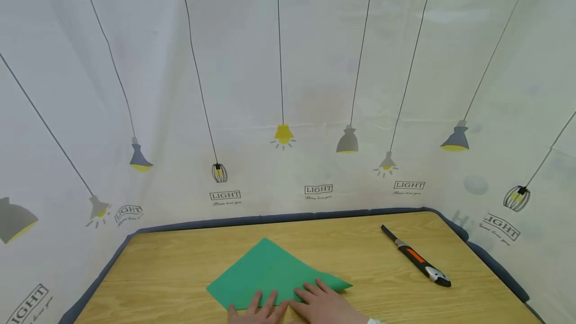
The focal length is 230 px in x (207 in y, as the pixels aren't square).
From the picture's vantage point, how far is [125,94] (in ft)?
1.717

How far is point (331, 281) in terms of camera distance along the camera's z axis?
0.535 meters

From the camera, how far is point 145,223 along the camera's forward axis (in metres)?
0.688

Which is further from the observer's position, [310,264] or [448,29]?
[310,264]

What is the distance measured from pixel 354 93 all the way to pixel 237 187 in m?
0.445

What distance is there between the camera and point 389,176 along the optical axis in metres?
0.710

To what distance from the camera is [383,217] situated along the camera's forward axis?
2.507 ft

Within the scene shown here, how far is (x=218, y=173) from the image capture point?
25.85 inches

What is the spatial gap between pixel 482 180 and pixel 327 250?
464 mm

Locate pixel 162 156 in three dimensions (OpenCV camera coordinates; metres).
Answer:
(-0.329, -0.017, 0.596)

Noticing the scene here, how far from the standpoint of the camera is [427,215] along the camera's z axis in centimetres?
75.3

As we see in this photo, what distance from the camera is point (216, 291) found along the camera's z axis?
54.4 centimetres

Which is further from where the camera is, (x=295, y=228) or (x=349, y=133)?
(x=295, y=228)

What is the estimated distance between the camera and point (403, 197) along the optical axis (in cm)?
74.6

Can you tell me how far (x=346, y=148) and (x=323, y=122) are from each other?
0.116 metres

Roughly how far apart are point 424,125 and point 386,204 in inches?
12.17

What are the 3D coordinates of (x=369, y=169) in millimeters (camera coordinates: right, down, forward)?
(252, 25, 694)

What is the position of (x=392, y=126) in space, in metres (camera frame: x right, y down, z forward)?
(0.290, -0.109, 0.621)

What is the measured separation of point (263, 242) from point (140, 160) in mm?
421

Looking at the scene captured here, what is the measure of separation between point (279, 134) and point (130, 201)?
0.474 meters

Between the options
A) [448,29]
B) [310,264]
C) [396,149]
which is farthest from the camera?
[396,149]

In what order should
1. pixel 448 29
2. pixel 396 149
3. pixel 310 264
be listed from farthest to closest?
pixel 396 149, pixel 310 264, pixel 448 29
